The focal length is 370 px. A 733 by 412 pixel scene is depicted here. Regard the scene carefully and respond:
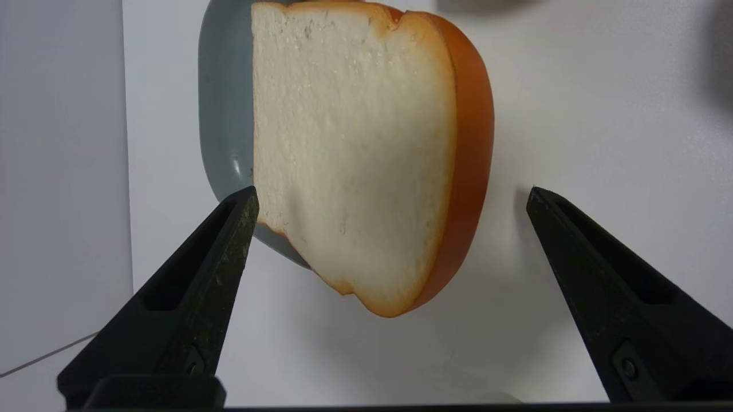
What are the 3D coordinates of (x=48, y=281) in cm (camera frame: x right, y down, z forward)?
(-31.5, 7.3, 36.4)

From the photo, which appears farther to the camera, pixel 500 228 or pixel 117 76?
pixel 117 76

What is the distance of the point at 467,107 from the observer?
0.309 feet

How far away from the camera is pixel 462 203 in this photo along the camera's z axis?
0.10m

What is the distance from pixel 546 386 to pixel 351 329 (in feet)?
0.36

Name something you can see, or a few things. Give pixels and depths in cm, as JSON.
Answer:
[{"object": "grey plate", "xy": [224, 114], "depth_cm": 22.4}, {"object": "bread slice", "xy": [354, 154], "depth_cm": 12.7}]

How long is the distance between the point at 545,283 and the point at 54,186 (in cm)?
39.8

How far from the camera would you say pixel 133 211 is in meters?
0.39

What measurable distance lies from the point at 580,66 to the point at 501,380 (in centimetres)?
13.6

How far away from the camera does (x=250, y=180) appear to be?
230 mm

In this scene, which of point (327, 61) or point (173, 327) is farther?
point (327, 61)

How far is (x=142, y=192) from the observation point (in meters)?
0.37

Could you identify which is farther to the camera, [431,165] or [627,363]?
[431,165]

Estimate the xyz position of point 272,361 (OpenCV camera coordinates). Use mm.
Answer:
(-75, 123, 295)

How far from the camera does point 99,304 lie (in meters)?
0.42

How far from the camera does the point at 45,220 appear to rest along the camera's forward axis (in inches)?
13.20

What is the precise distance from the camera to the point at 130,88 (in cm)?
33.0

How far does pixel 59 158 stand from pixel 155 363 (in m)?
0.35
